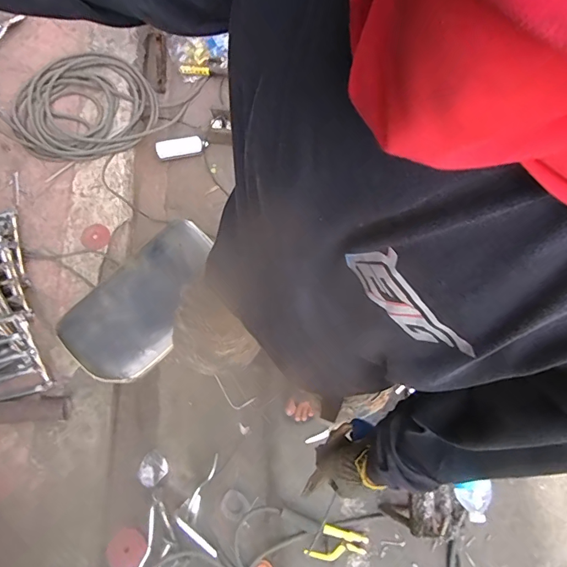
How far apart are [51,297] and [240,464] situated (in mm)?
739

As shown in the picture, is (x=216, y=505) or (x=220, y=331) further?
(x=216, y=505)

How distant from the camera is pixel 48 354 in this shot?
1.18 m

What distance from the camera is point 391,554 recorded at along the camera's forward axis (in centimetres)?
112.7

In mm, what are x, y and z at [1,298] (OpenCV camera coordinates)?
(-779, 41, 1173)

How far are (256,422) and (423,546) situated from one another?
0.55 m

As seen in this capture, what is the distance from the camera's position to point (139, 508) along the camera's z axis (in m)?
1.19

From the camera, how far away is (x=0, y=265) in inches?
46.24

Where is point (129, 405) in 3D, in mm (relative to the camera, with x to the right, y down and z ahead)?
(-450, 357, 1235)

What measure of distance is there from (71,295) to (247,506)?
794mm

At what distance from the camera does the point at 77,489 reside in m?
1.14

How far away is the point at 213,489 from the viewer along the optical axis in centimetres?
122.5

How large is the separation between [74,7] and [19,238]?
44.85 inches

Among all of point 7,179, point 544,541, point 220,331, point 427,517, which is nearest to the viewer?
point 220,331

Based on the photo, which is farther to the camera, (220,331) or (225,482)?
(225,482)

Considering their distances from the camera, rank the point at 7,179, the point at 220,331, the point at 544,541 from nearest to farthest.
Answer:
1. the point at 220,331
2. the point at 544,541
3. the point at 7,179

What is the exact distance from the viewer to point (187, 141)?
1.52 meters

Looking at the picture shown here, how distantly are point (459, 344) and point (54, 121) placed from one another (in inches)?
60.80

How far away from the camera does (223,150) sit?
153.7 centimetres

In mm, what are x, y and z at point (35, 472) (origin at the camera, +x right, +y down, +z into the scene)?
(-652, 496, 1111)

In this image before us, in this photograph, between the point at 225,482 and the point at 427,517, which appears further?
the point at 225,482

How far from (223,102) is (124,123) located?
1.199ft

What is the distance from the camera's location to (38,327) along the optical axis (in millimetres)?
1218
